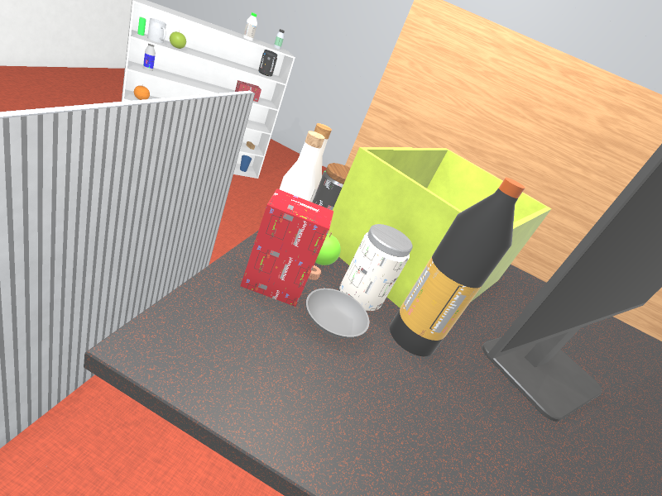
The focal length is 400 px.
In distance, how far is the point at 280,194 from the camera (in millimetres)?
611

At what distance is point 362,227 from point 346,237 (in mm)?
48

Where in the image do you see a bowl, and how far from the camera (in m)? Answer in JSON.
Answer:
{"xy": [337, 313], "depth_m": 0.676}

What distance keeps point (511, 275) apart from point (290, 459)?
860mm

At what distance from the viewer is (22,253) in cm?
73.7

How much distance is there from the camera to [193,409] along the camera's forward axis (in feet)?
1.474

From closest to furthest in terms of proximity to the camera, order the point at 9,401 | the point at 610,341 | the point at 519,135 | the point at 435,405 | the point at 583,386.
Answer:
the point at 435,405
the point at 583,386
the point at 9,401
the point at 610,341
the point at 519,135

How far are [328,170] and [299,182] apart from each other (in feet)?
0.580

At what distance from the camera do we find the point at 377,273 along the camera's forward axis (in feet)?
2.192

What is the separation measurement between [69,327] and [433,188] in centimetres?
98.7

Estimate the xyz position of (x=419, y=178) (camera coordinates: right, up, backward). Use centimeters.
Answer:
(22.9, 17.8, -102.9)

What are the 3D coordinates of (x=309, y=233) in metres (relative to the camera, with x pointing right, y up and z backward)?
(-0.032, 0.021, -0.587)

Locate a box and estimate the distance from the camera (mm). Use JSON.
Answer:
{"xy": [286, 247], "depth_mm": 603}

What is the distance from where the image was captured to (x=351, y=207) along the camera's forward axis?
2.609 feet

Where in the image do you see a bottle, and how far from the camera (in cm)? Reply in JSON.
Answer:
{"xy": [457, 270], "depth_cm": 58.6}

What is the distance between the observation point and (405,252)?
0.657 meters

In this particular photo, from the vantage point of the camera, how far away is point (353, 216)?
0.795 meters

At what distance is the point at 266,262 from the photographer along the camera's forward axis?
62.0cm

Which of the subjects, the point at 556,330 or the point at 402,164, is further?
the point at 402,164

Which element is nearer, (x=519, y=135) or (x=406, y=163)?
(x=406, y=163)

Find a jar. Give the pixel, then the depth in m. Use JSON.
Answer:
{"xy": [376, 265], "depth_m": 0.662}
